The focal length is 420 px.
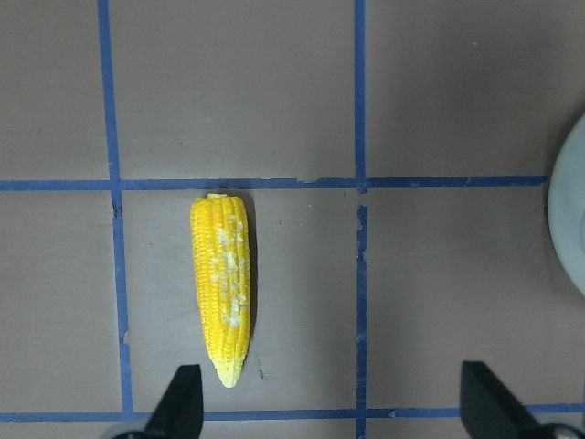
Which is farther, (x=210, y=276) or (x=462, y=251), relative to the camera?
(x=462, y=251)

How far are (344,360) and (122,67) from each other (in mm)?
362

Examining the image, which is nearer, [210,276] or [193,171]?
[210,276]

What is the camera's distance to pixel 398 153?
16.32 inches

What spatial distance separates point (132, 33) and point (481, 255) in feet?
1.316

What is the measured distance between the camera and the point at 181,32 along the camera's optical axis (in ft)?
1.308

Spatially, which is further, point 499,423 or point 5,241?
point 5,241

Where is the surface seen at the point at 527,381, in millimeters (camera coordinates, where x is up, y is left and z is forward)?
(-168, -244, 443)

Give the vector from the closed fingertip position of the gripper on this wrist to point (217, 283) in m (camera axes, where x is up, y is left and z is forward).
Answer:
(0.002, 0.082, 0.216)

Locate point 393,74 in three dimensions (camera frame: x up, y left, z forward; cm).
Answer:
(14.0, -9.4, 40.6)

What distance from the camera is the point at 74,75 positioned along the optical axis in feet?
1.316

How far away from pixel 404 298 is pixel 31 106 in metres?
0.409

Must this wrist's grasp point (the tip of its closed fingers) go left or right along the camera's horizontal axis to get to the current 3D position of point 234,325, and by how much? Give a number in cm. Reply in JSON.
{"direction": "left", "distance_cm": 6.7}

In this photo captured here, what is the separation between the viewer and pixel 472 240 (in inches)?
16.74

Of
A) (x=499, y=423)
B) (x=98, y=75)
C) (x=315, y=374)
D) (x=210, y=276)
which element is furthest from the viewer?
(x=315, y=374)

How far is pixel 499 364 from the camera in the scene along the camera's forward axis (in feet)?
1.444

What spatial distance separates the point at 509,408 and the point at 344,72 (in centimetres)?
35.0

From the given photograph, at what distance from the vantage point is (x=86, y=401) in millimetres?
436

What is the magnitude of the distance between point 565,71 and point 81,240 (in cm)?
50.0

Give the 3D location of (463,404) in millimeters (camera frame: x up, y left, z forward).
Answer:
(-62, -57, 142)

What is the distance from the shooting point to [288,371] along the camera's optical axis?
0.438 meters

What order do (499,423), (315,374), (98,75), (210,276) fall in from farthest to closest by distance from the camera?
(315,374) → (98,75) → (210,276) → (499,423)

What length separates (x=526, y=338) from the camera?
0.437 metres

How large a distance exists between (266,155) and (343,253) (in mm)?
123

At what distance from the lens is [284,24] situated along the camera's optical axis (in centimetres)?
40.0

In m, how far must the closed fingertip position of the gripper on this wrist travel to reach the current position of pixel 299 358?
0.289

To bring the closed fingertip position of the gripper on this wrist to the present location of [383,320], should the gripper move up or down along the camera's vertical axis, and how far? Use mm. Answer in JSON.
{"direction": "down", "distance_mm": 44}
